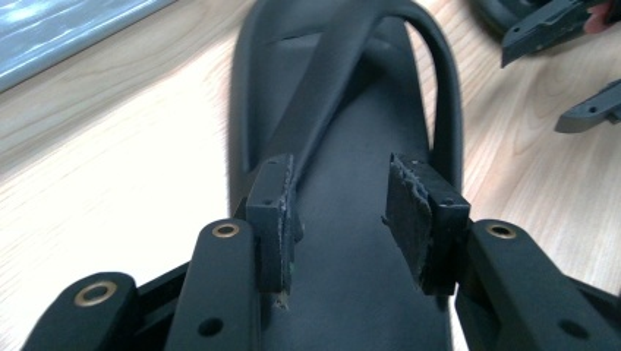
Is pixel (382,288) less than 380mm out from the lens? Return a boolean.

true

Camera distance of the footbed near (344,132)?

185mm

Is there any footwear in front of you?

Yes, there is a black sandal between your gripper's jaws.

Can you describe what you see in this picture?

Your black gripper jaws are open over a black strapped sandal on a light wood-grain surface, with another dark gripper at the upper right and a shiny bluish-grey object at the upper left.

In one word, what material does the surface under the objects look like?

Wood

